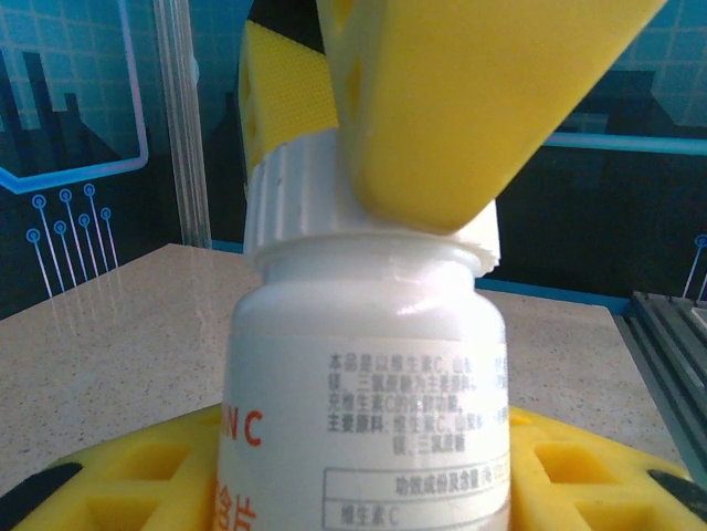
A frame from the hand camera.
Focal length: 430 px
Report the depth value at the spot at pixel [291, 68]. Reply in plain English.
0.101 m, roughly.
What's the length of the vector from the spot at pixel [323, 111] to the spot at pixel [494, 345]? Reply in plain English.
0.067 m
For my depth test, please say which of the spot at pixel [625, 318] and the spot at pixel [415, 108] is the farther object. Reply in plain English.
The spot at pixel [625, 318] is further.
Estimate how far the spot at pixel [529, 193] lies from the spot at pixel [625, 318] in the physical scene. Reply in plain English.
It's about 0.220 m.
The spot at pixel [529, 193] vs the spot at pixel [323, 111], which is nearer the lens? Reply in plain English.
That would be the spot at pixel [323, 111].
